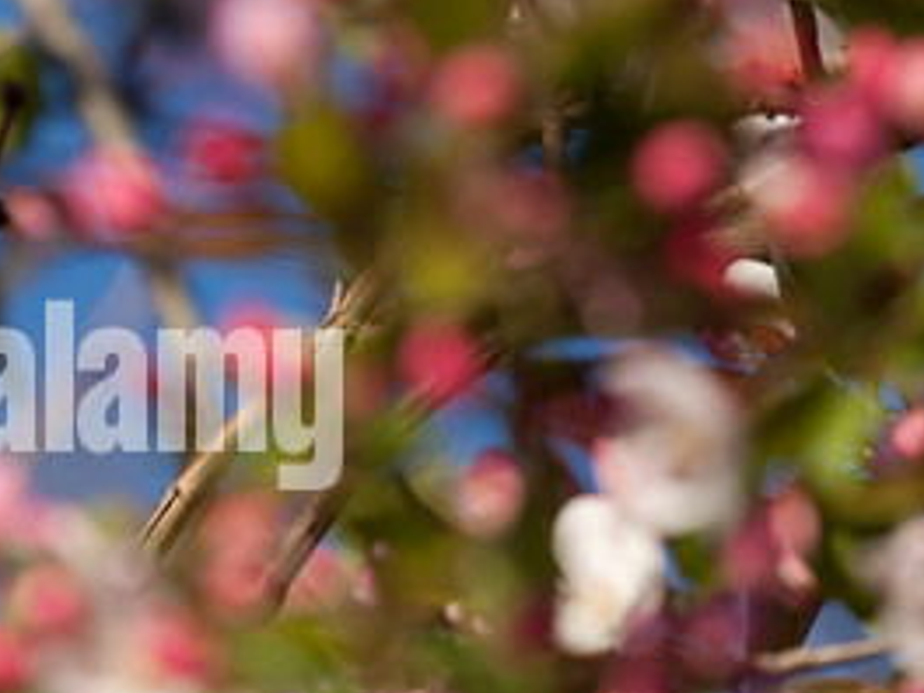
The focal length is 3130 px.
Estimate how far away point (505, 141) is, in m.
0.666
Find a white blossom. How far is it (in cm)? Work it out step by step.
Location: (673, 446)
Edges: (649, 348), (694, 530)
Size in the image = √((694 − 649)² + (530 − 348)²) = 187 px
True size ≈ 3.9 cm
Distance from the camera = focal length × true size / size in the image = 3130 × 3.9 / 187 = 65.3 cm
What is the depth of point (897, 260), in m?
0.639
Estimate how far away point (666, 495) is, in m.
0.657
